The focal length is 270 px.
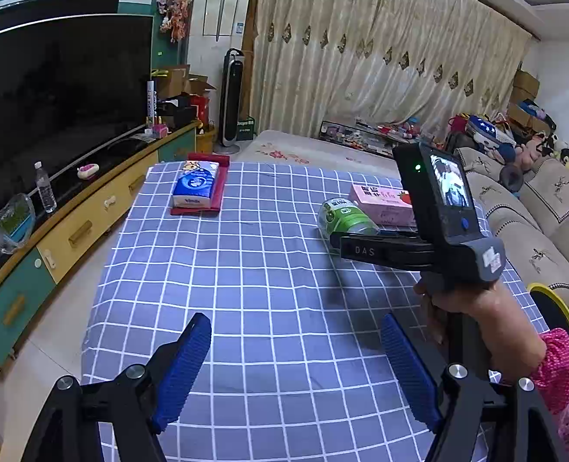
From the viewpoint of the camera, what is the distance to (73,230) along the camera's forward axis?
97.5cm

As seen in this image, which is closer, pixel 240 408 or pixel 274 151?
pixel 240 408

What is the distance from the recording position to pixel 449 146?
7.374 feet

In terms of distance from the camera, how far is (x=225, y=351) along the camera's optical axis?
20.7 cm

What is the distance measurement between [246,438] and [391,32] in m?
3.019

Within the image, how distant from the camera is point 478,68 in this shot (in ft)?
6.114

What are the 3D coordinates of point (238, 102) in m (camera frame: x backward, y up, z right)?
(-2.194, 1.162, -0.415)

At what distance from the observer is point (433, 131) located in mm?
2449

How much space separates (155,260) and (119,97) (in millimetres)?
1630

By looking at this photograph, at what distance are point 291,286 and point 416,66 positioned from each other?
112.82 inches

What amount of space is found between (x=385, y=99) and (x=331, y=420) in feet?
9.657

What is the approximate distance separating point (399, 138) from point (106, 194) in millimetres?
2451

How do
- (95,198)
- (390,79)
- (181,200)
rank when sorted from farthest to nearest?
(390,79) > (95,198) > (181,200)

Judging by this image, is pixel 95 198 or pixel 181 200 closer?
pixel 181 200

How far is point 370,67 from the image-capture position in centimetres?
226.8

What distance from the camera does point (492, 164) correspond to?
1.725m

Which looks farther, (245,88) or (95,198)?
(245,88)

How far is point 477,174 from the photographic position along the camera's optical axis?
5.559ft

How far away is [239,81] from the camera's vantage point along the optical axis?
204.5 centimetres

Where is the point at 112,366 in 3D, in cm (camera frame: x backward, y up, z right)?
(-16.9, -11.1, -14.6)

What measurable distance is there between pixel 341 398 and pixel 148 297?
0.658 ft

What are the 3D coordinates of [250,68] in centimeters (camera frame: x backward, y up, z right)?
(-236.6, 167.0, -36.1)

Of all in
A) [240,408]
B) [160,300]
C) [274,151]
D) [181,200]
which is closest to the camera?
[240,408]
